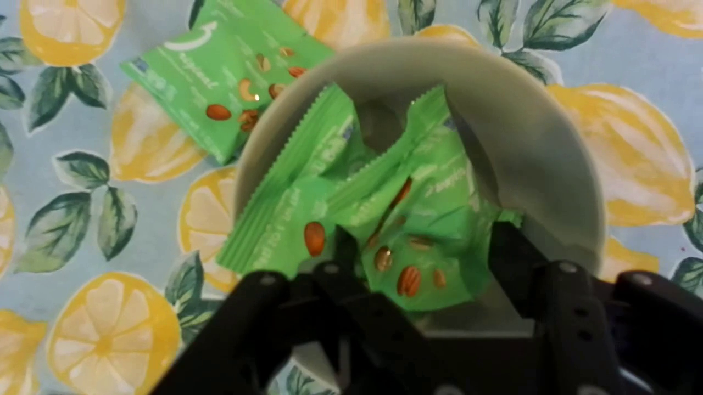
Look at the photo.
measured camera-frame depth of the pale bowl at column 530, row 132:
0.168 m
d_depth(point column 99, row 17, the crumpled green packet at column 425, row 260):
0.094 m
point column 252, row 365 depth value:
0.092 m
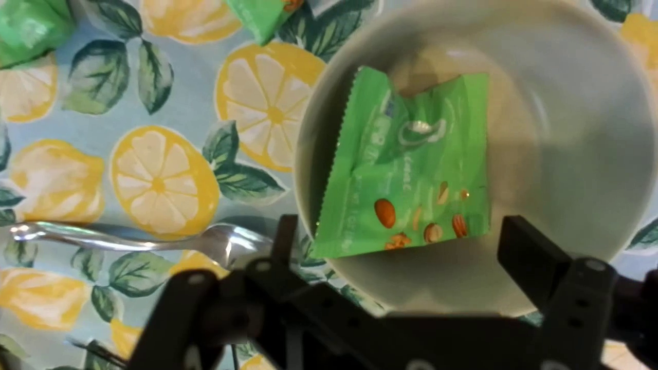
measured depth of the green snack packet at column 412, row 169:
0.172 m
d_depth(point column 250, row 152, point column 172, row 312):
0.144 m
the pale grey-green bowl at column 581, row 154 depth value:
0.169 m
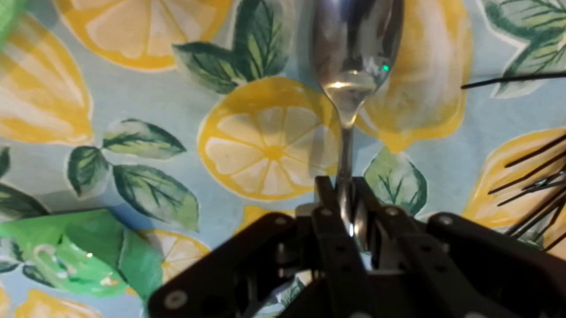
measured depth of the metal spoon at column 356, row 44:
0.131 m
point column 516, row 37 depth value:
0.149 m
